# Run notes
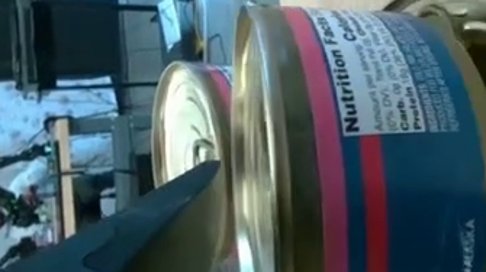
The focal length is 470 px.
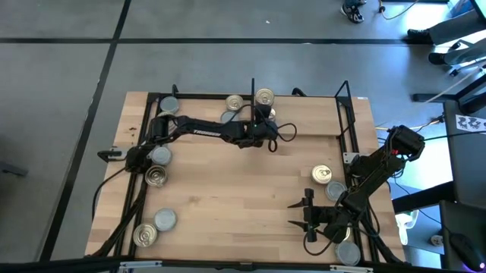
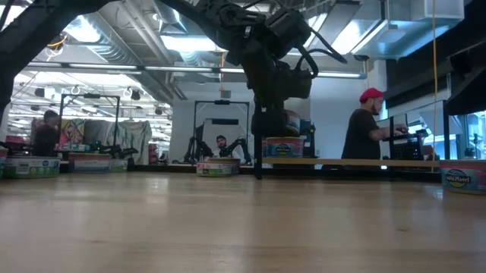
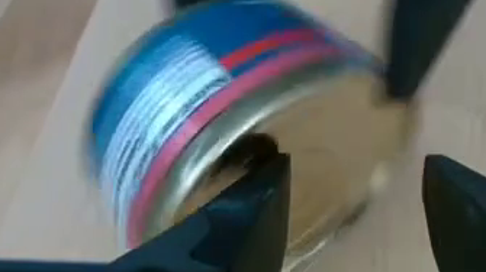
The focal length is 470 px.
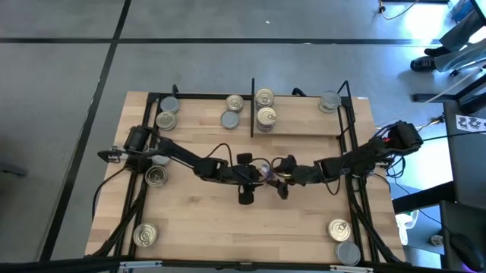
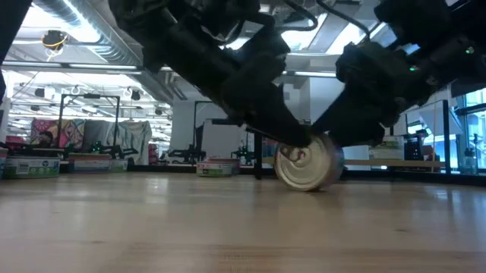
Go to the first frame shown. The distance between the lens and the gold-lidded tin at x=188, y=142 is 0.18m.
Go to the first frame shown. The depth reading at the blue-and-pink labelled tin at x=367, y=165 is 0.08m.
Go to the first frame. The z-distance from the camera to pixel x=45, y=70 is 2.84m.
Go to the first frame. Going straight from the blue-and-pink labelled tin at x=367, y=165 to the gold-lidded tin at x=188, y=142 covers 0.11m.
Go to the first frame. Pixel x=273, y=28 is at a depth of 0.09m.
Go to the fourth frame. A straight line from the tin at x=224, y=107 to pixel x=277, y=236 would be 0.03m long.
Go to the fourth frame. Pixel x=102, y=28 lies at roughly 0.22m from the camera.
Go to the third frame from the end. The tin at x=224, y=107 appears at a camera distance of 0.09m.
